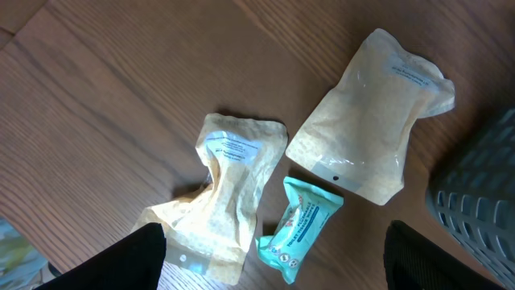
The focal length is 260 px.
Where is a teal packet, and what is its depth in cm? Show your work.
Pixel: (283, 248)
Edge pixels: (267, 264), (316, 187)
Size in pixels = sqrt((316 - 267)^2 + (264 - 187)^2) = 91 px
True size ≈ 12.0 cm
Distance from the camera = focal length * true size / size in pixels = 260 * 12.0 / 91 = 34.3 cm
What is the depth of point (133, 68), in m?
0.38
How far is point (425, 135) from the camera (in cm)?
36.8
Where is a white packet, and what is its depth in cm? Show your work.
Pixel: (392, 89)
Edge pixels: (334, 183), (419, 57)
Size in pixels = sqrt((419 - 334)^2 + (183 - 57)^2) = 152 px
True size ≈ 20.7 cm
Distance from the camera = focal length * true size / size in pixels = 260 * 20.7 / 152 = 35.4 cm
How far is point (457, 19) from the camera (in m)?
0.37
